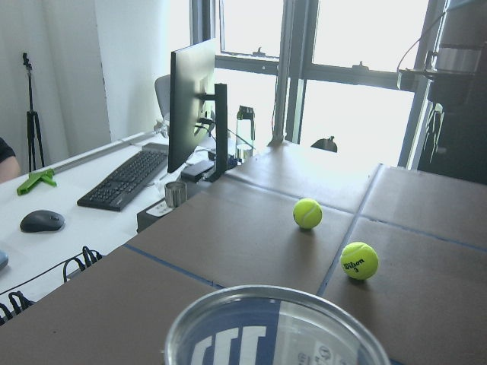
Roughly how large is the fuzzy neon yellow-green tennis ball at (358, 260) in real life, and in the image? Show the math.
Physical size ≈ 6.6 cm
Edge pixels: (346, 273), (372, 248)
Size in pixels = √((372 − 346)² + (273 − 248)²) = 36 px
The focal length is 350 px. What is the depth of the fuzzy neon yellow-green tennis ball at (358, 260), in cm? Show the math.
Depth = focal length × physical size / size in pixels = 350 × 6.6 / 36 = 64.2 cm
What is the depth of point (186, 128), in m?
1.025
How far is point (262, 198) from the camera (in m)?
0.945
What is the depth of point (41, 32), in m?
2.110
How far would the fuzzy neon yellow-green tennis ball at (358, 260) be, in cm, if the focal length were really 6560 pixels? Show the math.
Depth = focal length × physical size / size in pixels = 6560 × 6.6 / 36 = 1202.7 cm
